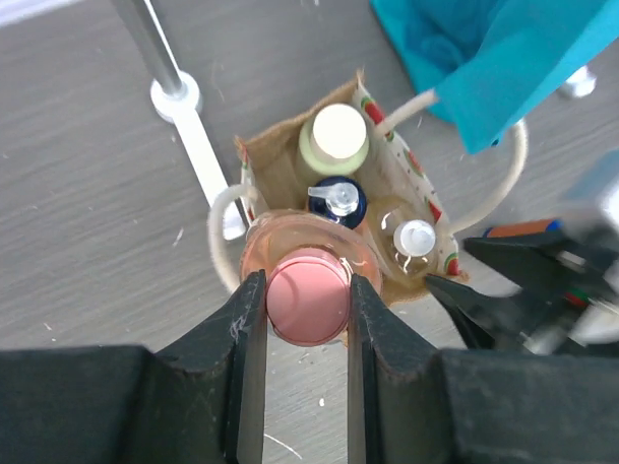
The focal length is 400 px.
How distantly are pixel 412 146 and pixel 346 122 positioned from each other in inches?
7.68

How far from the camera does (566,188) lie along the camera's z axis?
0.53m

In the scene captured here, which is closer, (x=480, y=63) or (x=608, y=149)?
(x=480, y=63)

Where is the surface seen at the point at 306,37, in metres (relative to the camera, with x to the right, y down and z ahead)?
(-0.004, -0.255, 0.519)

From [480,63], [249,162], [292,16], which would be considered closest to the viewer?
[480,63]

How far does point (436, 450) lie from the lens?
3.0 centimetres

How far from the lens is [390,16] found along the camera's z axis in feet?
1.68

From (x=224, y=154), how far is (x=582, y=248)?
1.407 ft

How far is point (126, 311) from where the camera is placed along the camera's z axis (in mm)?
480

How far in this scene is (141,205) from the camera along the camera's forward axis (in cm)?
49.0

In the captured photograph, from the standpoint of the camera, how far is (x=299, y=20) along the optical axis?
1.706 ft

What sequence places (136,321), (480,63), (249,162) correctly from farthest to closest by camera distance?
(136,321)
(249,162)
(480,63)

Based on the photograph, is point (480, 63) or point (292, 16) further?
point (292, 16)

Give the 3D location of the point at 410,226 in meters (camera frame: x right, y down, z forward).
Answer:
(0.083, -0.004, 0.328)

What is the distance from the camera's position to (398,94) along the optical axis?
1.716 ft

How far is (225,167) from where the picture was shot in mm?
500

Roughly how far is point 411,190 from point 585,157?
1.036ft

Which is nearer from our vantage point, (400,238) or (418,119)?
(400,238)

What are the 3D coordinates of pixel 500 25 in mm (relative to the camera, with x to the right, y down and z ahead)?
(128, -138, 264)

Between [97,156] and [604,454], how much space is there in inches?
21.74

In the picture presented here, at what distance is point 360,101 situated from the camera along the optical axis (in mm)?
379

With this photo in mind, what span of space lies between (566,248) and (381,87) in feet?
1.22

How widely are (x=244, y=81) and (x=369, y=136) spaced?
7.87 inches
